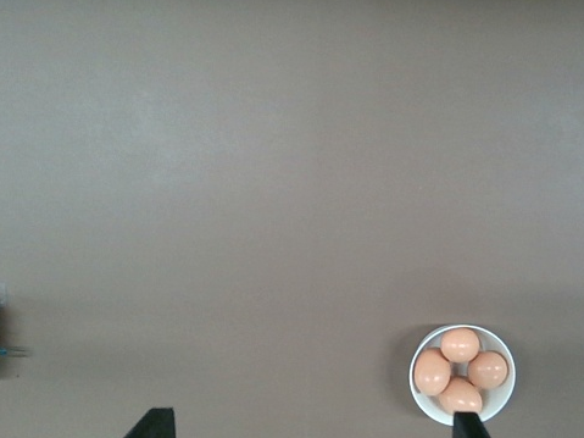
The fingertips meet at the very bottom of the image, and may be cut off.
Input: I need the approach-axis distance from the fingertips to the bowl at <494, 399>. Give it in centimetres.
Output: 35.8 centimetres from the fingertips.
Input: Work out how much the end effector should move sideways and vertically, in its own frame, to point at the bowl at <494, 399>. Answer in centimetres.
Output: Move the gripper 18.1 centimetres right and 15.5 centimetres down.
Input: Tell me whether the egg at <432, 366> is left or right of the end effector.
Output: It's right for the egg at <432, 366>.
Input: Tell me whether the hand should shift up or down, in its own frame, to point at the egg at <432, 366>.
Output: In the tool frame, pointing straight at the egg at <432, 366> requires the gripper to move down.
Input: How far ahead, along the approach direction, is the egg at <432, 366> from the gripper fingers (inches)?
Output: Something like 13.9 inches.
